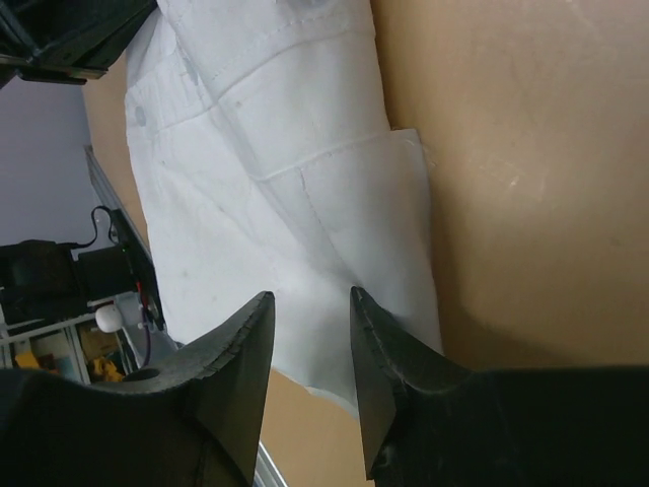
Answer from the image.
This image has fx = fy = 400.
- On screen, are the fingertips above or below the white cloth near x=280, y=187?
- below
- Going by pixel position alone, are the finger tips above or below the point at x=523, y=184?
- below
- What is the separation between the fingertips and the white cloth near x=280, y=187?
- 43 mm
